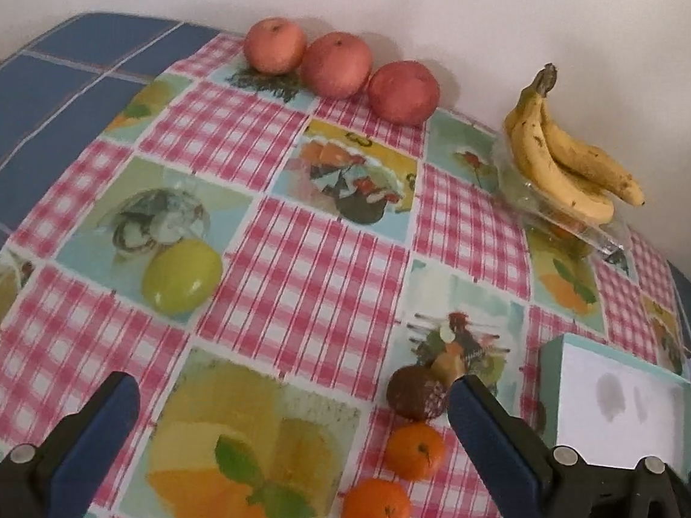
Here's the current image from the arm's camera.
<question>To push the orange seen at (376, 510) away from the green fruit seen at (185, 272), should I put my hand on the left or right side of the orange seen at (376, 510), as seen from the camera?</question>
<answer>Left.</answer>
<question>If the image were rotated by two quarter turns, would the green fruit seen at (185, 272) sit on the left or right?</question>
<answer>Right.</answer>
